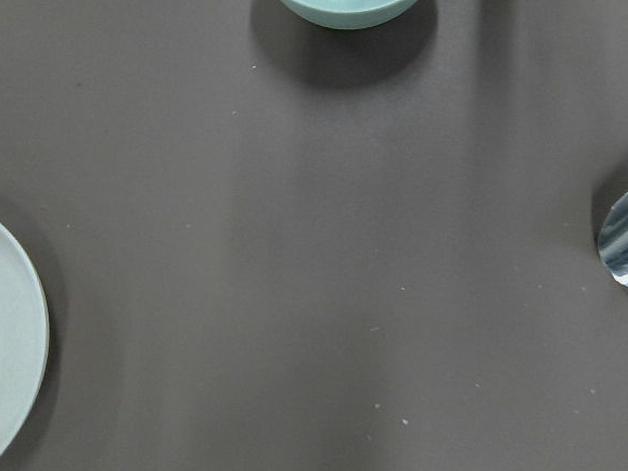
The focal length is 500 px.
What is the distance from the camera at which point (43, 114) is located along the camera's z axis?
14.60 inches

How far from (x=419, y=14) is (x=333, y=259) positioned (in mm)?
186

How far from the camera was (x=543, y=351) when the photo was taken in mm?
318

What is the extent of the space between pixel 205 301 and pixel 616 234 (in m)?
0.267

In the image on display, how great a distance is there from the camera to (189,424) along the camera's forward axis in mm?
331

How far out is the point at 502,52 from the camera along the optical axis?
34.7 cm

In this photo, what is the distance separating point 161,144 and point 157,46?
0.076 m

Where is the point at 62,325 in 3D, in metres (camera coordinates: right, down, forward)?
(-0.173, 0.062, 0.348)

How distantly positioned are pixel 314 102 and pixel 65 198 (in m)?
0.190

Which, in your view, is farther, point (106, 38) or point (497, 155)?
point (106, 38)

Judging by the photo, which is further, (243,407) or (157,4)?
(157,4)

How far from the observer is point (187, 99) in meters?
0.363

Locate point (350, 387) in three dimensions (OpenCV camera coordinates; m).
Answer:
(0.024, 0.098, 0.325)

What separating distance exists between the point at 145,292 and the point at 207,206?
7.2 centimetres

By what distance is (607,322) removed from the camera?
316mm

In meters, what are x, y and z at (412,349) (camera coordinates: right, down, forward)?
(0.064, 0.074, 0.325)

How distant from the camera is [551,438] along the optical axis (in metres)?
0.310

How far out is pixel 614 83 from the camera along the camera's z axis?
33.7 cm

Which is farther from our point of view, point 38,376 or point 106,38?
point 106,38

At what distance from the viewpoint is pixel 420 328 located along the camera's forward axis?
0.326 metres

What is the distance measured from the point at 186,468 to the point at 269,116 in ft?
0.794
